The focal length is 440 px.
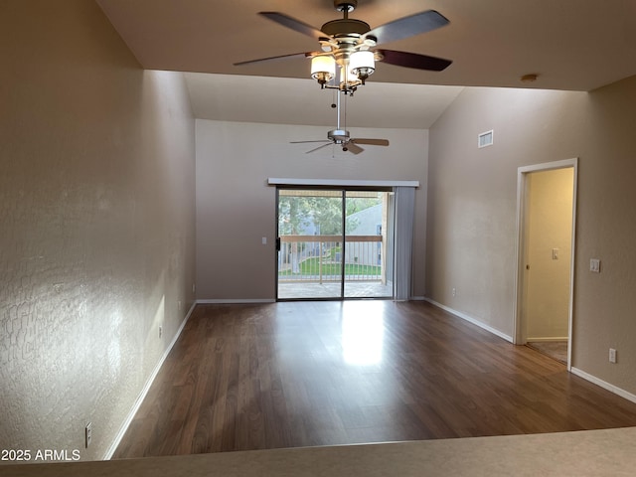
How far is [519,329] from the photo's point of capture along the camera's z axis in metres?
4.99

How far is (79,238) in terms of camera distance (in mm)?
2102

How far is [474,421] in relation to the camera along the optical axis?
3.06 meters

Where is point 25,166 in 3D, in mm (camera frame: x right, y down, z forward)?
(-1034, -255, 1539)

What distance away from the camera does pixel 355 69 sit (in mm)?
2254

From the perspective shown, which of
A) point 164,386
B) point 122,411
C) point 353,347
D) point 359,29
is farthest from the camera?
point 353,347

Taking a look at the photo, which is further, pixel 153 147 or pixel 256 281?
pixel 256 281

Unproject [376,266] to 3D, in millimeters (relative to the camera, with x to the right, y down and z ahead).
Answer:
(1049, 511, 7859)

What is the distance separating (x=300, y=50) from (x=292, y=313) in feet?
14.0

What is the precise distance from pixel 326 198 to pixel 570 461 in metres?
6.66

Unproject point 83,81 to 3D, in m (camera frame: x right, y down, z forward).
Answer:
(-1.15, -0.77, 2.13)

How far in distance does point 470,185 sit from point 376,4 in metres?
4.26

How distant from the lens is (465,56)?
9.85ft

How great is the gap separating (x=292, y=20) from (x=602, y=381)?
3835 mm

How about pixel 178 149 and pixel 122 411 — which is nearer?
pixel 122 411

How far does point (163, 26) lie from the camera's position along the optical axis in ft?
8.49

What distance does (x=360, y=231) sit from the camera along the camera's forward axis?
764 cm

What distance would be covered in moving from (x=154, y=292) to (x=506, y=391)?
3.12 m

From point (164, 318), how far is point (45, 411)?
2.66 meters

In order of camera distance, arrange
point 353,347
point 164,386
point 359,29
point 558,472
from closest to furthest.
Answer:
1. point 558,472
2. point 359,29
3. point 164,386
4. point 353,347

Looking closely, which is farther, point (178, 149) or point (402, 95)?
point (402, 95)

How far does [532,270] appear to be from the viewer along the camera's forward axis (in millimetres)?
5055

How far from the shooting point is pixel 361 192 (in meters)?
7.57
